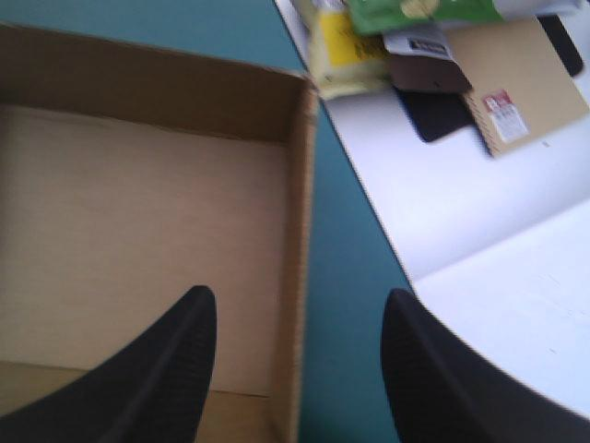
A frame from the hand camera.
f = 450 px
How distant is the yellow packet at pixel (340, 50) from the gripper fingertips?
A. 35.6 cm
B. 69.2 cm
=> A
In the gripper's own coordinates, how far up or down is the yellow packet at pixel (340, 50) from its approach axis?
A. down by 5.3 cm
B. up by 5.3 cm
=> B
